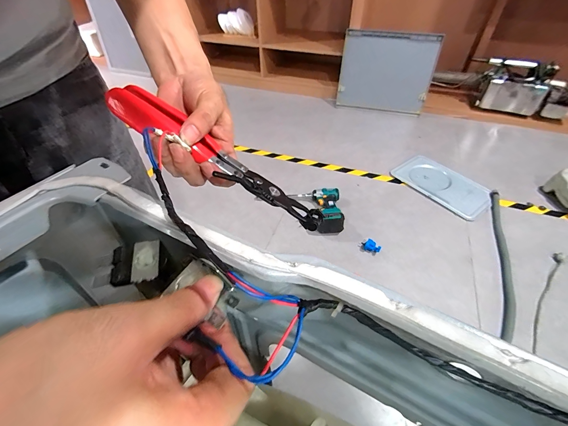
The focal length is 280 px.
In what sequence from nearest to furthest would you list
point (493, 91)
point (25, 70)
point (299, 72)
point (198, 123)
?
point (198, 123)
point (25, 70)
point (493, 91)
point (299, 72)

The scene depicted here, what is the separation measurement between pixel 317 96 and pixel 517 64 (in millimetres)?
1192

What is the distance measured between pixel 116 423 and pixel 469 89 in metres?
2.339

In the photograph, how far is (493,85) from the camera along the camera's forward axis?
5.811 feet

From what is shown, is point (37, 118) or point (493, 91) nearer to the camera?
point (37, 118)

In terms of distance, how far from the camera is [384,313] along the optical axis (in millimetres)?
131

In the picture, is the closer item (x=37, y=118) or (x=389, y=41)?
(x=37, y=118)

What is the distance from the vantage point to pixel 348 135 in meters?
1.839

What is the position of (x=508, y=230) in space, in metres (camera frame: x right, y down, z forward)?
(0.960, 0.076, 1.213)

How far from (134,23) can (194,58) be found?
0.249 feet

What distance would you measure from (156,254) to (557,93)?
2.240 meters

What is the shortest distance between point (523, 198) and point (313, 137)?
46.13 inches

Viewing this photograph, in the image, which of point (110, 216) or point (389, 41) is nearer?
point (110, 216)

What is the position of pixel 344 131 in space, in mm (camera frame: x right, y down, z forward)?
(400, -535, 1860)

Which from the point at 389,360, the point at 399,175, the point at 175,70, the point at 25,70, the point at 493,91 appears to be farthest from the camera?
the point at 493,91

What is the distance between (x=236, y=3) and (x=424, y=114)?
1626mm

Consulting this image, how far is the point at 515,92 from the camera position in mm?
1679

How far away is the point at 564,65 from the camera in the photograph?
1.697m

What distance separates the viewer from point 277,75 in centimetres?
216.6

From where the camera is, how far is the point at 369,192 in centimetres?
143.7

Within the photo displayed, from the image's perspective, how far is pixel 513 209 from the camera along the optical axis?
1282 mm

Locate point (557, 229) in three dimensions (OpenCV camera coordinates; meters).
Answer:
(1.140, 0.067, 1.182)

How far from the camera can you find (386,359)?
218mm
